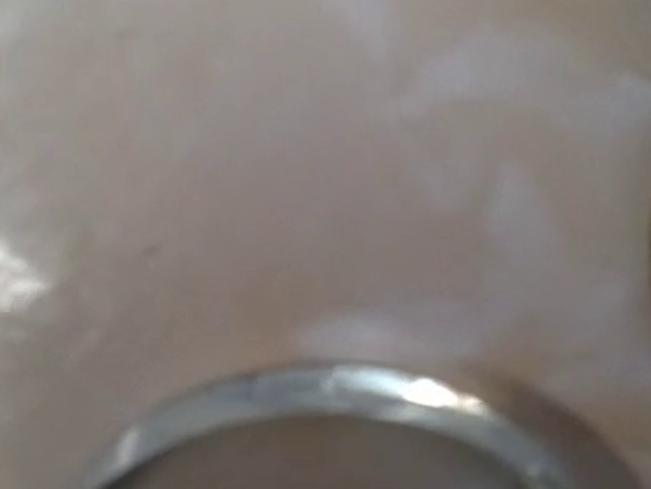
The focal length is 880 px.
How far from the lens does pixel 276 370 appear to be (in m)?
0.08

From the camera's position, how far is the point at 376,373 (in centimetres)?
8.4

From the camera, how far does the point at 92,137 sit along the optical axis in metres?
0.08

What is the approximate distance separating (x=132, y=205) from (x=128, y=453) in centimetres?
2.5

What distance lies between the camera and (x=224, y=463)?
8.6 centimetres

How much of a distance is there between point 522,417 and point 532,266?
1.5 cm

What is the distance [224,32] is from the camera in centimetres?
7.6

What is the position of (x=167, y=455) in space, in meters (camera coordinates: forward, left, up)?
(0.086, 0.016, -0.021)

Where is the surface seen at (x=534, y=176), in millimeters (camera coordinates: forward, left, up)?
(79, -19, 6)

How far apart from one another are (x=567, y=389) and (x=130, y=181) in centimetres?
4.6

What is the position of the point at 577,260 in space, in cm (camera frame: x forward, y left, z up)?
(8.1, -2.4, -0.2)

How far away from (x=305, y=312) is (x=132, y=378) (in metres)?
0.02

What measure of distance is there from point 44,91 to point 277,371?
0.03m

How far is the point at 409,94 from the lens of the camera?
77mm

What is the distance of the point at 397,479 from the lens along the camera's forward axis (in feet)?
0.28

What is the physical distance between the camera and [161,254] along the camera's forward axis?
0.268 feet

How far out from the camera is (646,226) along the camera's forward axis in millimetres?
80
